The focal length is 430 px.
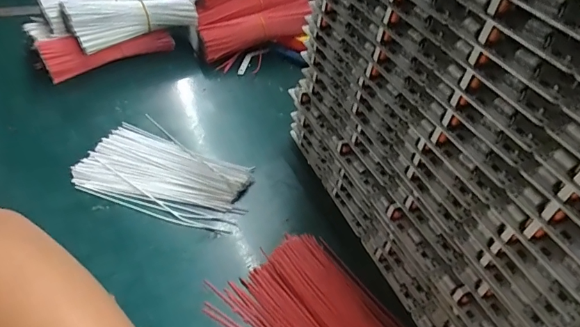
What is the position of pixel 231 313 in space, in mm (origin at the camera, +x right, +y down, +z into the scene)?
(-44, 112, 321)

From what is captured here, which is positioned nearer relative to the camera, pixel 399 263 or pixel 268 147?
pixel 399 263

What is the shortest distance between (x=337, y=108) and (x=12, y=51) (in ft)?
1.37

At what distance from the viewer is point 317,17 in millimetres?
347

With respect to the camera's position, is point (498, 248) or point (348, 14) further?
point (348, 14)

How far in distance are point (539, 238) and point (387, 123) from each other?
126mm

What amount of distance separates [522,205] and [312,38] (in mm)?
217

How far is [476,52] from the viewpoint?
225 mm

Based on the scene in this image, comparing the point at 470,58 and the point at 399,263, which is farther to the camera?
the point at 399,263

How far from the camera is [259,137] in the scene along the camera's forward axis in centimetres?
46.4

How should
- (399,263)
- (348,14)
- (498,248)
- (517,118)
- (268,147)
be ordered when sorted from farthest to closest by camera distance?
(268,147)
(399,263)
(348,14)
(498,248)
(517,118)

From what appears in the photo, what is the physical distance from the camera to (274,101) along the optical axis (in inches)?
19.48

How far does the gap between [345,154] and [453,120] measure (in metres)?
0.13

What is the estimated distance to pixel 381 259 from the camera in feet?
1.19

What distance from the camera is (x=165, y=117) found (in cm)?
47.9

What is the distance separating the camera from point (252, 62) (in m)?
0.54

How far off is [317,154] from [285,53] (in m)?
0.18

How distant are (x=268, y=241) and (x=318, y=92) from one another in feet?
0.47

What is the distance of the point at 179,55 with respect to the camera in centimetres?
53.7

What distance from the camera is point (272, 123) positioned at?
1.560 feet

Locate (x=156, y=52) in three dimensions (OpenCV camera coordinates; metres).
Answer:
(-0.166, -0.138, 0.538)

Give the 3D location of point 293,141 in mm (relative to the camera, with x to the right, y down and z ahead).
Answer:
(4, -24, 462)

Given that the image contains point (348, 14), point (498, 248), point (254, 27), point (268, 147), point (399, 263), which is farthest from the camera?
point (254, 27)
